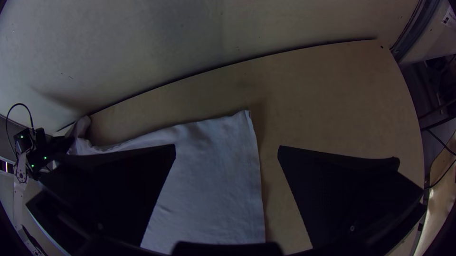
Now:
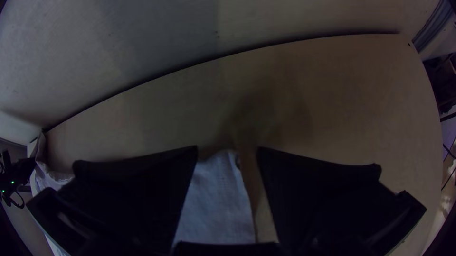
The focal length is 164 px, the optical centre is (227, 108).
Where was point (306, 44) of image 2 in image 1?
[291, 54]
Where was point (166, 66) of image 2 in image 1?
[206, 67]
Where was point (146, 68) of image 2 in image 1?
[193, 67]
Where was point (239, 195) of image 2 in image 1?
[250, 135]
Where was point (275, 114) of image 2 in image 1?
[271, 93]
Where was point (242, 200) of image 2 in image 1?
[252, 139]
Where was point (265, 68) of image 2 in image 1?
[266, 68]
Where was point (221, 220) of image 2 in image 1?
[239, 153]
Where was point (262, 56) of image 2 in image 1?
[264, 61]
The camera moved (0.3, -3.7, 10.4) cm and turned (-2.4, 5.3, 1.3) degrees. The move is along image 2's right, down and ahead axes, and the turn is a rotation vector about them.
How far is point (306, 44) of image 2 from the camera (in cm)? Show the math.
Same point in image 1: (291, 54)
Lens distortion: too large to triangulate
Depth by eye ≈ 13.2 cm
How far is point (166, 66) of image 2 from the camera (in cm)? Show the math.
Same point in image 1: (206, 67)
Lens distortion: too large to triangulate
Depth by eye ≈ 16.1 cm
